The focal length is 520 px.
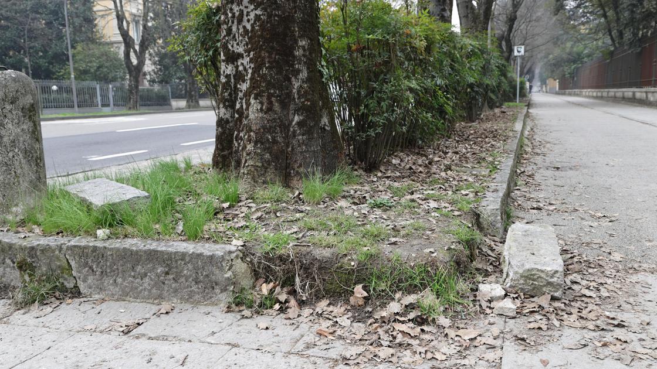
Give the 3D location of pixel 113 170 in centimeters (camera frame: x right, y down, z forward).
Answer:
(-278, -18, 675)

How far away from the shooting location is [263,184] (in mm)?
4703

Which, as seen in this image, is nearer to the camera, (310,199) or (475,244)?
(475,244)

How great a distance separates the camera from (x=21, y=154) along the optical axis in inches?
160

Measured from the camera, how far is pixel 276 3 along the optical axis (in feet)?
15.3

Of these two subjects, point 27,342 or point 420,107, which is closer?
point 27,342

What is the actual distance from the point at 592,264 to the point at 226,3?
151 inches

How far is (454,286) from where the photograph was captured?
319 cm

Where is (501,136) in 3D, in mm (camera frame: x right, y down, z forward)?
(3384, -945, 10180)

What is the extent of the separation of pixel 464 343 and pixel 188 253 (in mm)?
1726

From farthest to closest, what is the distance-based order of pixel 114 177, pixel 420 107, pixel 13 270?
pixel 420 107 > pixel 114 177 > pixel 13 270

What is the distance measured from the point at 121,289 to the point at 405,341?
1891 millimetres

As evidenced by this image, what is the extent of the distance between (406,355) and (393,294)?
0.53 metres

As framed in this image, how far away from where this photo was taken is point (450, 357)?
8.57 feet

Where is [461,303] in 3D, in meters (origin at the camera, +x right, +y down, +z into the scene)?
(0.79, 0.71, 3.12)

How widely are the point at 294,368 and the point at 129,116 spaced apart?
25049 millimetres

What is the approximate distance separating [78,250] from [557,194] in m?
5.18

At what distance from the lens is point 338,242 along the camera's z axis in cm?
347

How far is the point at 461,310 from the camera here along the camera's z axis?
306cm

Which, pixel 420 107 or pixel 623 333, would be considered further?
pixel 420 107

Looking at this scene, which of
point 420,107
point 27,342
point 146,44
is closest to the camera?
point 27,342

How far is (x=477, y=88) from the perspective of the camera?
41.1ft

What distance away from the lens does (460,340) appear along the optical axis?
9.06 ft
